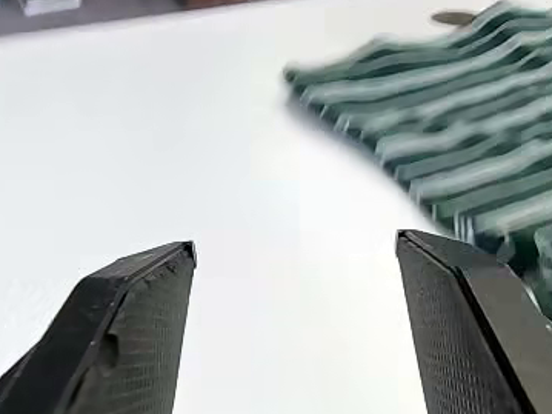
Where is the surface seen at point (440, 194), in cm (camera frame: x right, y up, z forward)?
(9.6, 0.7, 27.5)

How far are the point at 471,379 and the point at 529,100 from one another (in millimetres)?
351

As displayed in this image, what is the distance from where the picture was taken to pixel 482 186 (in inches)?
10.93

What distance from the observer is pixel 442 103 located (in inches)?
14.03

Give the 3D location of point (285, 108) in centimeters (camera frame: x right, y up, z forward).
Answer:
(0.7, 7.7, 37.0)

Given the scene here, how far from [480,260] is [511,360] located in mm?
21

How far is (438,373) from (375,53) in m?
0.379

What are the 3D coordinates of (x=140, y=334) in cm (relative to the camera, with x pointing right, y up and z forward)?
(-2.1, -2.0, 7.1)

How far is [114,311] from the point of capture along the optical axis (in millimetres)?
65

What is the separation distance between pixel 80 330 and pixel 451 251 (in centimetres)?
6.0

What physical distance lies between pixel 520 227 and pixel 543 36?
267 mm

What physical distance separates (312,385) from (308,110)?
0.766 feet

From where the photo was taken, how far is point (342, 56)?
0.433 metres

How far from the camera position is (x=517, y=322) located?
6.3 centimetres

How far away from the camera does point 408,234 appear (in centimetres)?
9.8

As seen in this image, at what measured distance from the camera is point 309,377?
0.188 m

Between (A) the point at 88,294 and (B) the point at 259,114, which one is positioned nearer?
(A) the point at 88,294

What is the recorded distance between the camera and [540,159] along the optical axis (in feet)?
0.977

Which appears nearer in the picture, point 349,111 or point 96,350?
point 96,350

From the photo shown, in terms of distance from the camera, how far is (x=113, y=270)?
7.9cm

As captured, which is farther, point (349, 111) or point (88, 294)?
point (349, 111)
